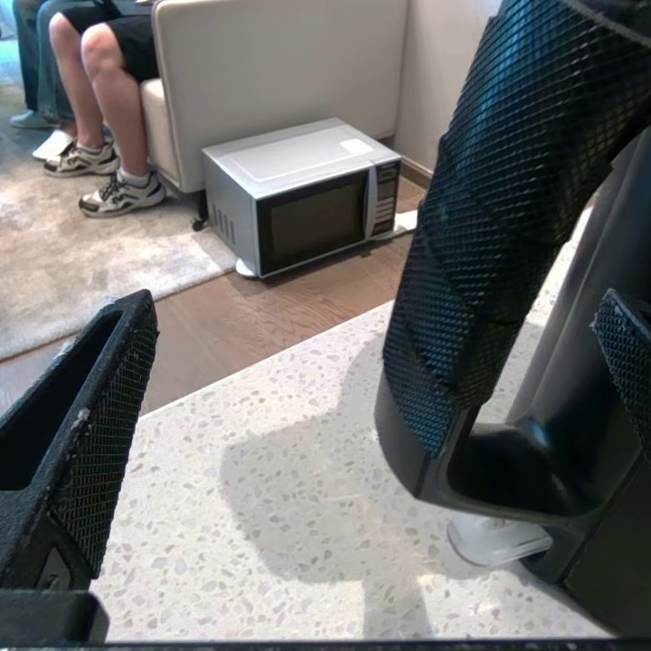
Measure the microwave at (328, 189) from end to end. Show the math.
Real size ≈ 56.5 cm
Edges: (209, 218), (398, 173)
Apparent size = √((398 − 209)² + (218 − 173)²) = 194 px
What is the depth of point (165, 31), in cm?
143.7
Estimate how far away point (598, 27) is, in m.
0.080
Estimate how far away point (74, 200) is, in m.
1.924
